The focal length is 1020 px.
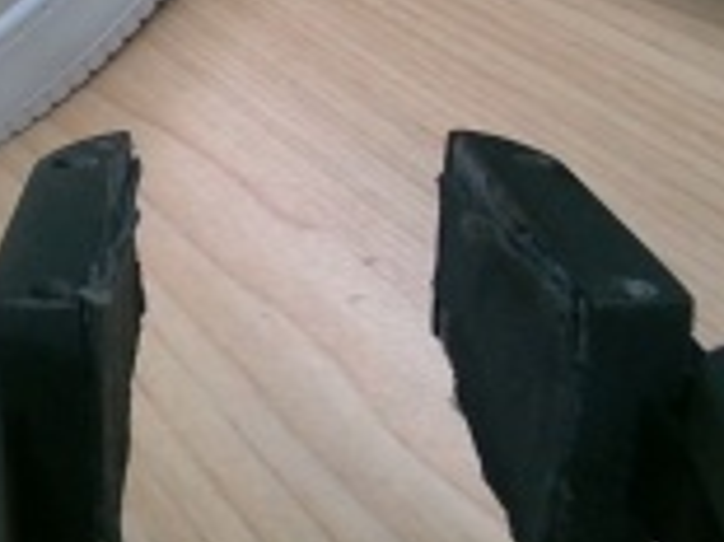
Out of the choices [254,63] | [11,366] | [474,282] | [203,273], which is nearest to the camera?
[11,366]

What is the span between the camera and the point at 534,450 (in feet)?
0.277

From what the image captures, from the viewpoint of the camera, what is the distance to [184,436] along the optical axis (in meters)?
0.179

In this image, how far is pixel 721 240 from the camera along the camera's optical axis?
0.181m

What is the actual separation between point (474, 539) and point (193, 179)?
0.086 meters

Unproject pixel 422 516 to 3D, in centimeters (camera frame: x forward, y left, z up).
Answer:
(16.8, -0.9, -3.8)

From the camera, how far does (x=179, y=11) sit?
0.223m

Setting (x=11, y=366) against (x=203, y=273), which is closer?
(x=11, y=366)

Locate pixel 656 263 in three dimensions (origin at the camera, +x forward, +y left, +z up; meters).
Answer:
(0.081, -0.022, 0.001)

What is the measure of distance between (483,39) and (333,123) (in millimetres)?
35

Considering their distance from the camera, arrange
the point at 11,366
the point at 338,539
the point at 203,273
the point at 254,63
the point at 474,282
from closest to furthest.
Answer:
the point at 11,366 → the point at 474,282 → the point at 338,539 → the point at 203,273 → the point at 254,63

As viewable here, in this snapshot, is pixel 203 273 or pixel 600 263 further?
pixel 203 273

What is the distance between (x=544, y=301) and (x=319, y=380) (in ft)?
0.339

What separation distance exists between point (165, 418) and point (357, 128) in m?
0.068

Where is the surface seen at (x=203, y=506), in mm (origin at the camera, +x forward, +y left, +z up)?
(173, 27, -39)

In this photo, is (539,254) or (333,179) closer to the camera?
(539,254)

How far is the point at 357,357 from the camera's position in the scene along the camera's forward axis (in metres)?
0.181

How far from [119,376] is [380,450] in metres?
0.096

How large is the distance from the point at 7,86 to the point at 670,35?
133 mm

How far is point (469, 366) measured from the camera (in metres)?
0.100

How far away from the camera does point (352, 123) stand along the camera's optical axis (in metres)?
0.203

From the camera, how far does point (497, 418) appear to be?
9.3 cm

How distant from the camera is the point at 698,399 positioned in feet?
0.250
